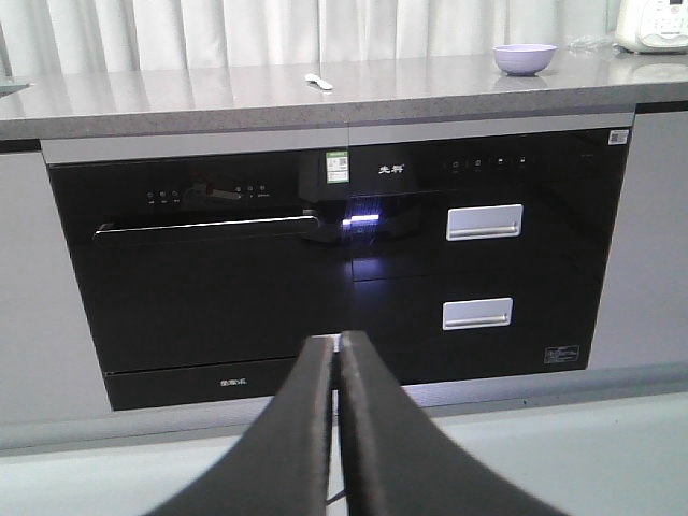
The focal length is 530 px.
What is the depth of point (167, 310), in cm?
115.2
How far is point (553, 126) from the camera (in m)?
1.08
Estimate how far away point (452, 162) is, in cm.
109.3
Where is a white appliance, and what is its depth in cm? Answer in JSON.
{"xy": [650, 26], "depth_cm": 136.8}
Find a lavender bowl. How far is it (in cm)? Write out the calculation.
Position in the image: (519, 59)
Edges: (496, 60), (549, 60)
Size in pixels = 549 - 496 = 53 px
Real size: about 10.9 cm
Depth = focal length * real size / size in pixels = 530 * 10.9 / 53 = 109.0 cm
